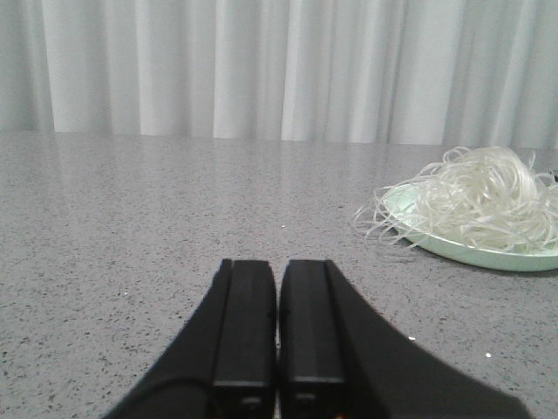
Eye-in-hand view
### How far does the camera sit from the spot at column 384, row 309? Tell me briefly.
The camera is 29.4cm from the spot at column 384, row 309.

### Between the spot at column 200, row 74 and the spot at column 536, row 169, what's the distance? Tell me briefly.
57.8cm or so.

### how far away is the spot at column 223, row 116 from the camera in this shot
Tell me briefly.
Close to 78.2cm.

### Depth-wise, how much farther is the spot at column 200, row 74 than the spot at column 165, row 193? Tell me briefly.
Around 27.5cm deeper.

### Report the point-to-point distance between the spot at column 223, row 116 and the spot at column 165, row 193. Tell me briefly.
My estimate is 32.1cm.

